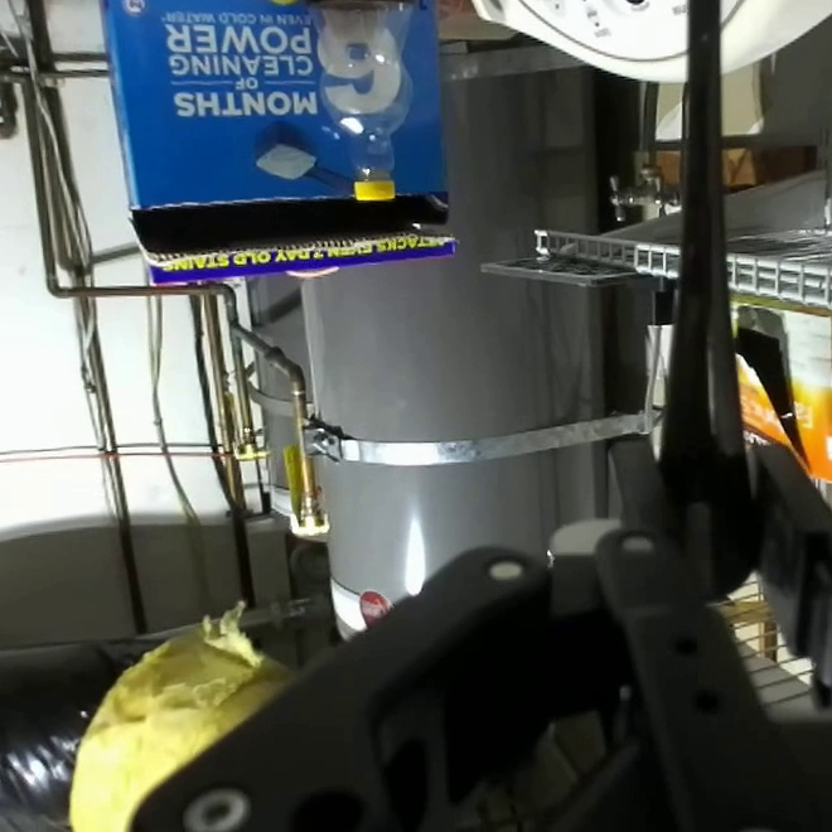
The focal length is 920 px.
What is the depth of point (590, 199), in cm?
147.7
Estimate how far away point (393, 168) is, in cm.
90.4
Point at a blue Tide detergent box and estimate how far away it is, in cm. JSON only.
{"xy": [233, 159], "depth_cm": 85.2}
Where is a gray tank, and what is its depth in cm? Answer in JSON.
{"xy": [460, 511], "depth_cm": 141.0}
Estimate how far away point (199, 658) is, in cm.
186.3
